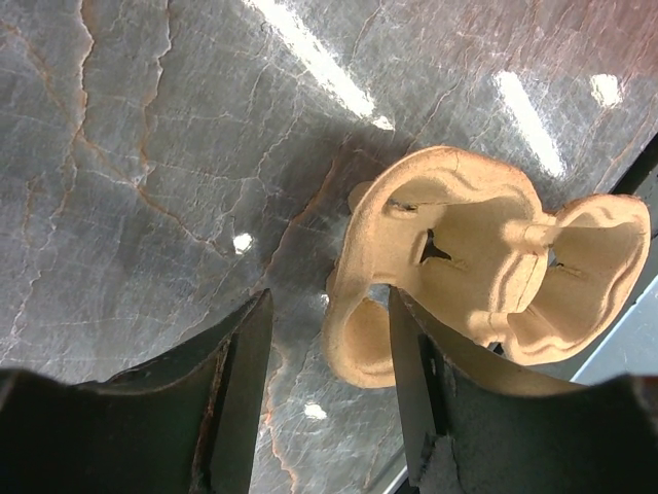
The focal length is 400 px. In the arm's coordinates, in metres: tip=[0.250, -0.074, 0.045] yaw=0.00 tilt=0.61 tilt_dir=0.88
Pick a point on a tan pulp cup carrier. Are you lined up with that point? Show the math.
Tan pulp cup carrier: at (495, 288)
Where the gripper would land if lowered vertically: (330, 298)
Gap right in the picture: about 0.085 m
Gap up in the picture: about -0.017 m (measured parallel to the ground, though from here the point appears above the landing spot)
Picture right, in the arm's axes = (cos(yaw), sin(yaw)) = (cos(0.00), sin(0.00)) = (1.000, 0.000)
Picture up, in the arm's axes = (-sin(yaw), cos(yaw)) = (0.000, 1.000)
Move = gap right * picture right + gap up * picture up = 0.085 * (1.000, 0.000) + (-0.017) * (0.000, 1.000) = (0.085, -0.017) m
New position = tip + move = (0.250, -0.074) + (0.085, -0.017) = (0.335, -0.091) m
Length of the move = sqrt(0.085^2 + (-0.017)^2) = 0.087 m
Lined up (within 0.02 m)? 0.087 >= 0.02, so no
